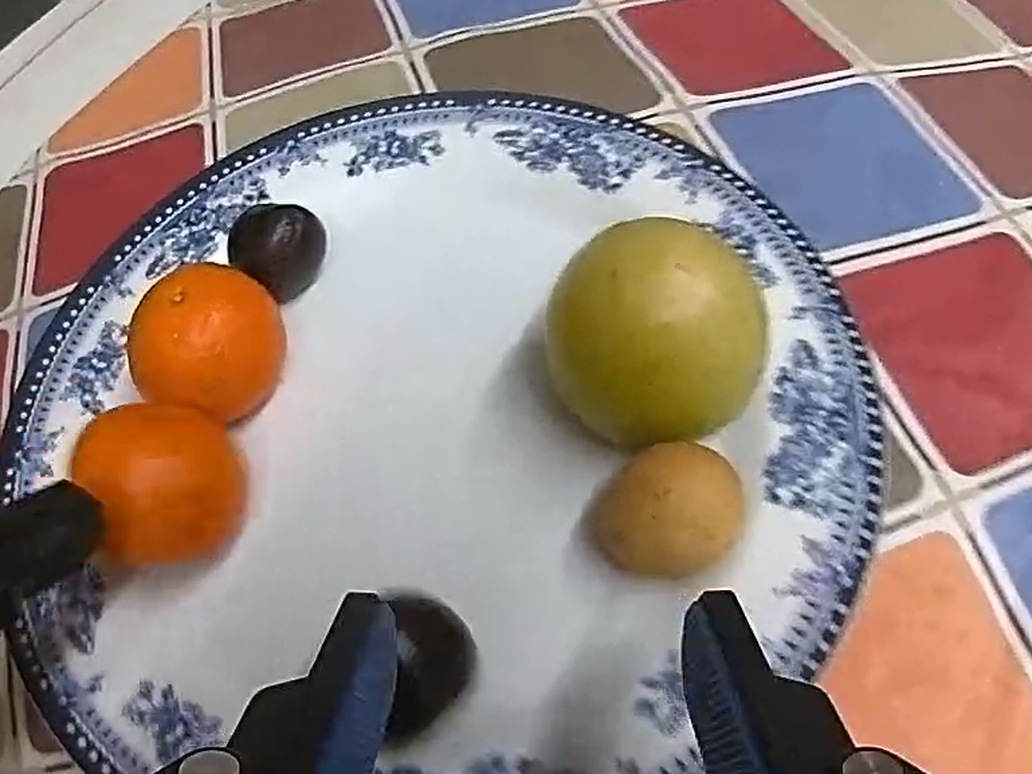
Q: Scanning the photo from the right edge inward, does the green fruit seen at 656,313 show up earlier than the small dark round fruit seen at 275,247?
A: yes
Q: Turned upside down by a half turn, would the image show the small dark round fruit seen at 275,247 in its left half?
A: no
